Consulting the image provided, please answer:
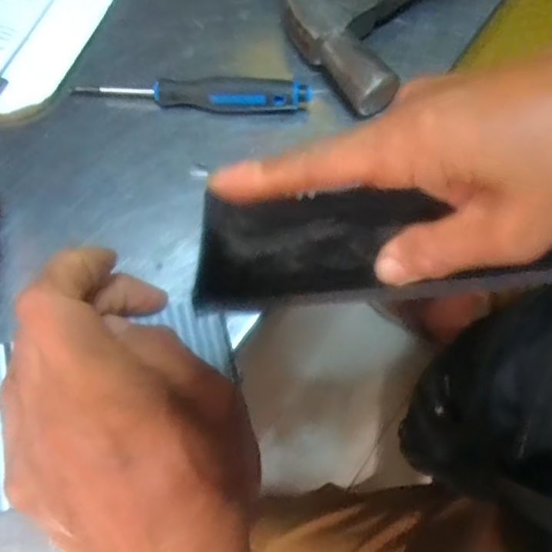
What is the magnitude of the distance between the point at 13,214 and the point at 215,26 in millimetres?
168

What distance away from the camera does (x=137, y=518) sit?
0.593 ft

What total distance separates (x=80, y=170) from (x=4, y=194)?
0.139ft

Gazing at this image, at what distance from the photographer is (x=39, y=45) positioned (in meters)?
0.308

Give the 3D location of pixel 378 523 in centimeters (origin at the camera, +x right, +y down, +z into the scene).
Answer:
(8.7, 21.0, 42.8)

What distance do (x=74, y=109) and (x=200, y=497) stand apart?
23.2 cm

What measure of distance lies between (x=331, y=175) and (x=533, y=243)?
7.5cm

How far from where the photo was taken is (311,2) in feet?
0.954

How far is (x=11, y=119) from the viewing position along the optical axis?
0.961 ft

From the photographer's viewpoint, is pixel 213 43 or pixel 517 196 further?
pixel 213 43

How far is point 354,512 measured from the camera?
1.451 feet

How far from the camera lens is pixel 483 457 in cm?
35.6

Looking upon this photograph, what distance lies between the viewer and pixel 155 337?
0.203m

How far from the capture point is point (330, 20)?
0.286 m

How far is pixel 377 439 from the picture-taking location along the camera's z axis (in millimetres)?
946

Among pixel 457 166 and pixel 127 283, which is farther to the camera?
pixel 127 283

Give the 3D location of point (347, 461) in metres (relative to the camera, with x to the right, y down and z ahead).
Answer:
(0.134, 0.345, 0.941)

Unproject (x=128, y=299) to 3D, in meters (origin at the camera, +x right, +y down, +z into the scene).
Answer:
(-0.065, 0.010, 0.225)

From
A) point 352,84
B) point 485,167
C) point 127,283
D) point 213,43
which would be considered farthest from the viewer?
point 213,43

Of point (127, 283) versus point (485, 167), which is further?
point (127, 283)

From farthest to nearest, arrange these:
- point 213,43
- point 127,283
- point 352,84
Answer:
point 213,43 → point 352,84 → point 127,283

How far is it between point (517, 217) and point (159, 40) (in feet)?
0.806

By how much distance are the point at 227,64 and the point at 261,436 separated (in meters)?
0.757
